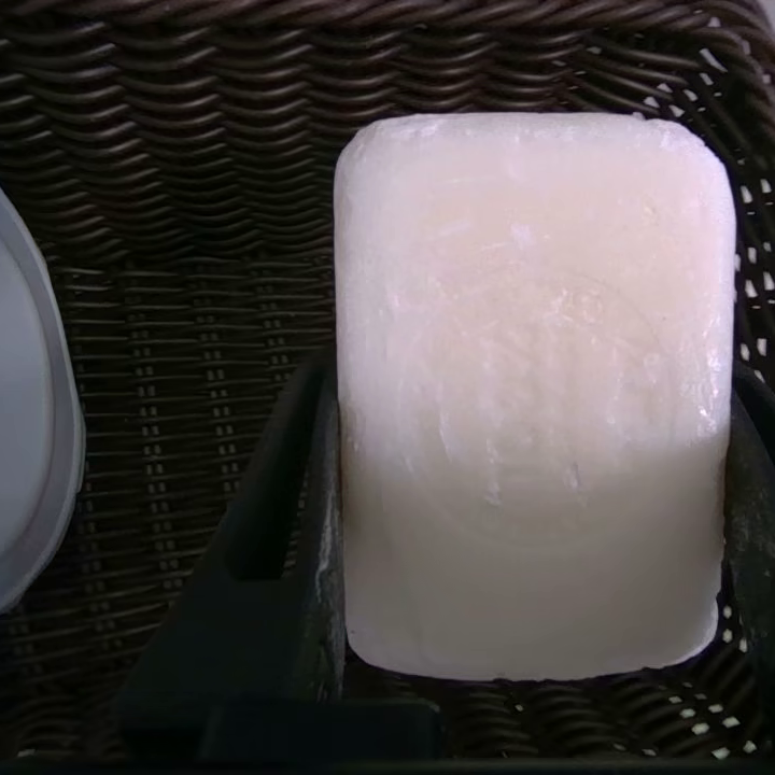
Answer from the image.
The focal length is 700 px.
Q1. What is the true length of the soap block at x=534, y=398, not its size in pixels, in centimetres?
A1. 8.8

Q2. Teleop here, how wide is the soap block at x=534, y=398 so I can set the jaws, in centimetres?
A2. 6.2

